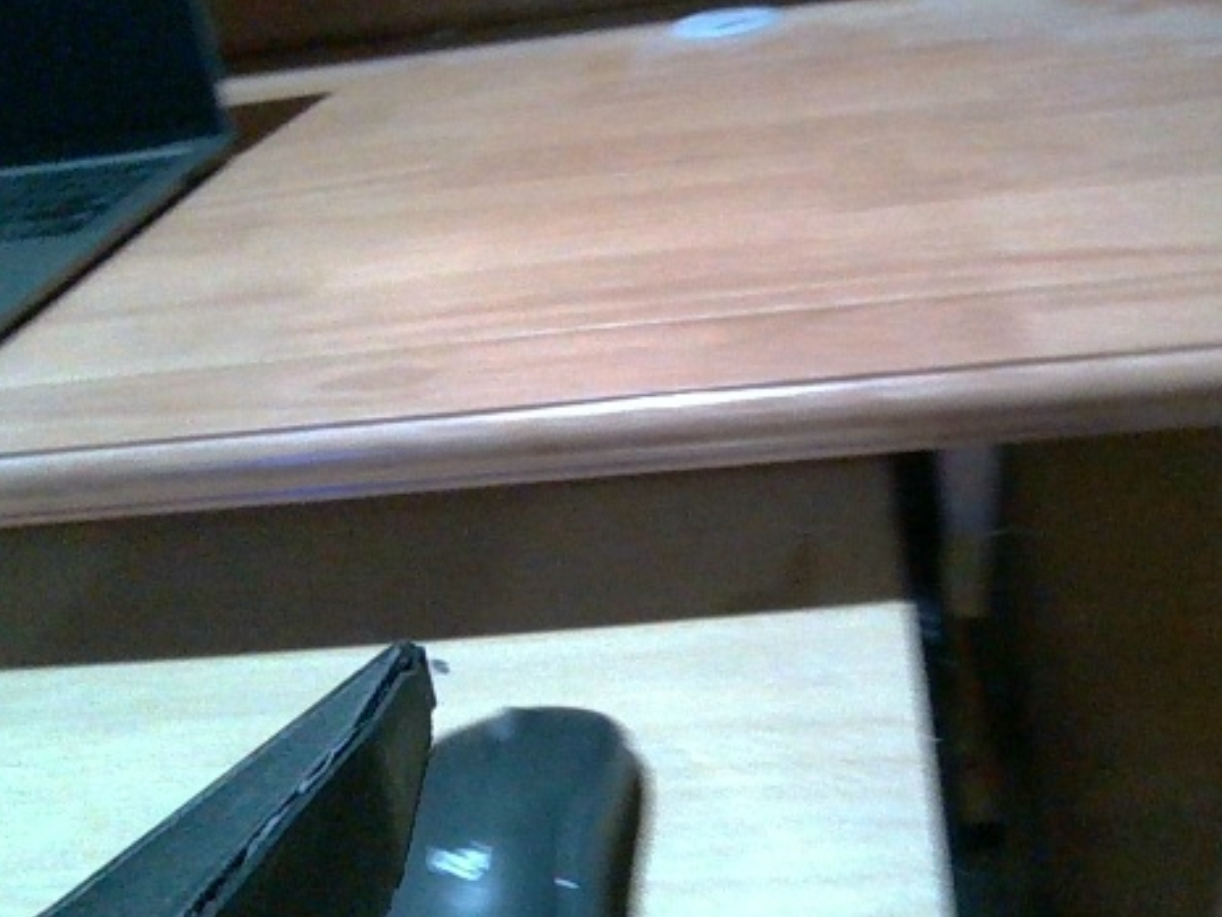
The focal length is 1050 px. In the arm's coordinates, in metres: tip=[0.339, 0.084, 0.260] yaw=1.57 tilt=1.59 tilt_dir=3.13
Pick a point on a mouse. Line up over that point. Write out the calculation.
Mouse: pixel (505, 873)
Spot straight below the gripper: below the picture
Offset right in the picture ≈ -0.076 m
Offset up in the picture ≈ 0.071 m
Picture right, in the arm's axes = (cos(yaw), sin(yaw)) = (cos(1.57), sin(1.57)) = (0.001, 1.000)
Picture up, in the arm's axes = (-sin(yaw), cos(yaw)) = (-1.000, 0.001)
Move = offset right · picture right + offset up · picture up = -0.076 · (0.001, 1.000) + 0.071 · (-1.000, 0.001) = (-0.071, -0.076) m
New position = tip + move = (0.339, 0.084) + (-0.071, -0.076) = (0.268, 0.008) m
Length of the move = √((-0.071)² + (-0.076)²) = 0.104 m
Lined up before the move (within 0.02 m)? 0.104 ≥ 0.02, so no
